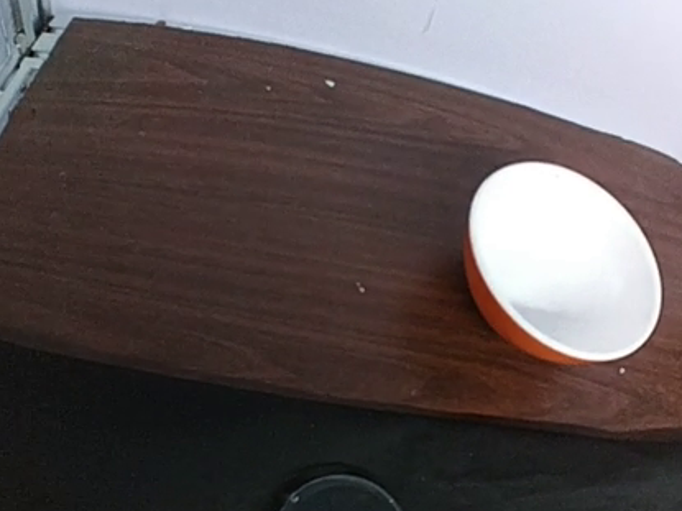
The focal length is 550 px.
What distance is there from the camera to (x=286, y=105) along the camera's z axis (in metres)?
0.351

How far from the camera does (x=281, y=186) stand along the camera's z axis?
0.317 m

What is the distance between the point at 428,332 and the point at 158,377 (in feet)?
0.455

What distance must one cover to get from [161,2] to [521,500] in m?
0.410

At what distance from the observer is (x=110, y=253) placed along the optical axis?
27.3 centimetres

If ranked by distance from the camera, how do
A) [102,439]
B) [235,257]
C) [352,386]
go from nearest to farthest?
[102,439] < [352,386] < [235,257]

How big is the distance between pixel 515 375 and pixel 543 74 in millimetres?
247

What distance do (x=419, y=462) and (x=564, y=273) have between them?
0.140 meters

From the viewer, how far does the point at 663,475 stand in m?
0.250

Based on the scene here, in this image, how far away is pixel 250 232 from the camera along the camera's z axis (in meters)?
0.296

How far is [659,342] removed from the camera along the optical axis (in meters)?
0.316

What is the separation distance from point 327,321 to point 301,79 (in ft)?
0.581

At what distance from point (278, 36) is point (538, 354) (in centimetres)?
30.0

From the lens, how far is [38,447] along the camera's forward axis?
0.212 meters

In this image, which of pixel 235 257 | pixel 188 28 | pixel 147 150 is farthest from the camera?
pixel 188 28

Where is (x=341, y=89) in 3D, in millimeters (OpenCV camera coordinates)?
(-2, -114, 369)

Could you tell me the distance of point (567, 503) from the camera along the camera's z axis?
24.0 centimetres

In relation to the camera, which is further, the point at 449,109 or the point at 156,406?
the point at 449,109

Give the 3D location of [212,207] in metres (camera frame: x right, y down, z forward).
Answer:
(-0.071, -0.027, 0.300)

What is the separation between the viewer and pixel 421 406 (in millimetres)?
265

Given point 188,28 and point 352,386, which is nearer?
point 352,386

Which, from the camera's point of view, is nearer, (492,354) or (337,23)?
(492,354)

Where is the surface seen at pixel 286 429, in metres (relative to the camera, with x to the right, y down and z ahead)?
(-0.026, 0.077, 0.240)
